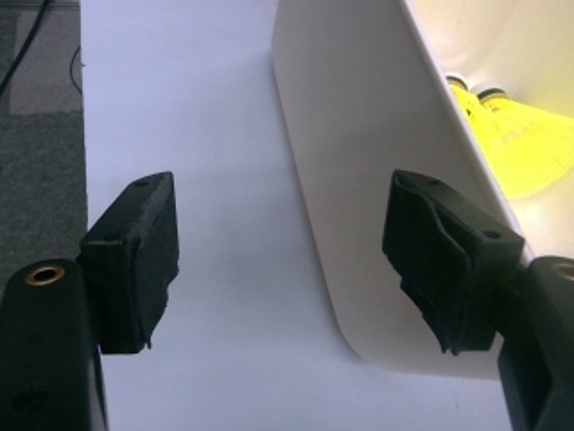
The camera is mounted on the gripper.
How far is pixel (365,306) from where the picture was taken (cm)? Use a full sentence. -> The z-distance from the camera to pixel (365,306) is 18.6 cm.
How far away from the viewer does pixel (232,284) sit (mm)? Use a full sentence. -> Relative to the camera, pixel (232,284) sits at a depth of 223 mm.
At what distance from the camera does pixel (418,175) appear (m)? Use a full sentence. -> The range from the camera to pixel (418,175) is 0.103 m.
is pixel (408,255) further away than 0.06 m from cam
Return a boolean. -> true
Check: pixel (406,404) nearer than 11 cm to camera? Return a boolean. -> false
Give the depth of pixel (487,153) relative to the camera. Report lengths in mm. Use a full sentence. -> The estimated depth of pixel (487,153) from the camera is 257 mm.
